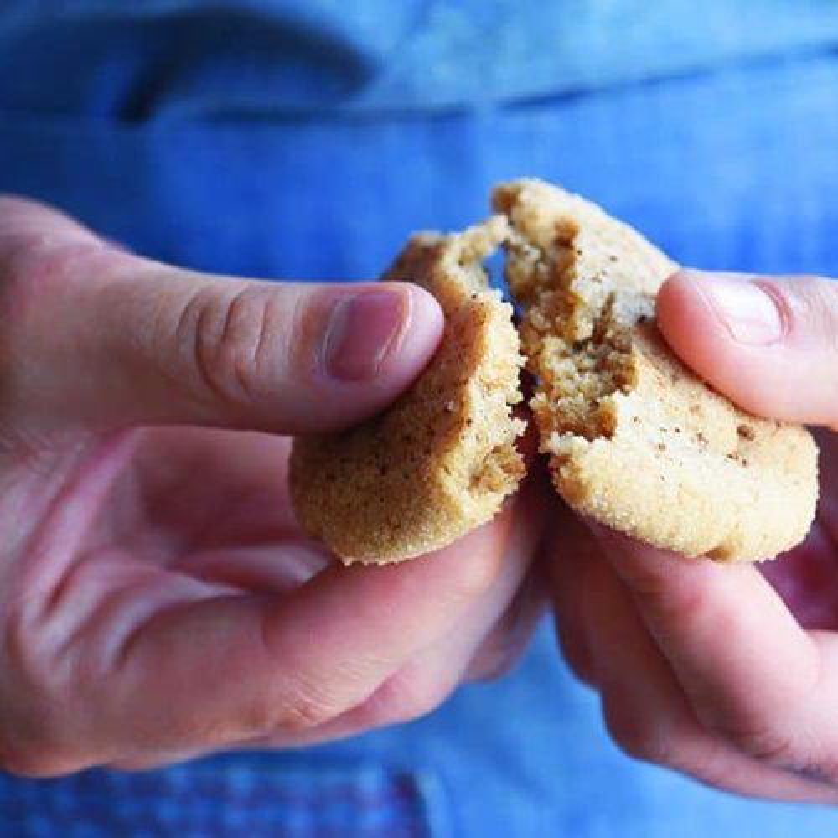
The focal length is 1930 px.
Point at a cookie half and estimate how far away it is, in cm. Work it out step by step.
Position in the image: (639, 396)
Opposite edges: (498, 188), (756, 557)
Apparent size = √((756 − 498)² + (557 − 188)²) = 450 px
Physical size ≈ 6.0 cm
Depth = focal length × physical size / apparent size = 1930 × 6.0 / 450 = 25.7 cm
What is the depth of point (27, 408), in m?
0.280
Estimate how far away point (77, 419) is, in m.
0.283
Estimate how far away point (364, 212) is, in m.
0.332
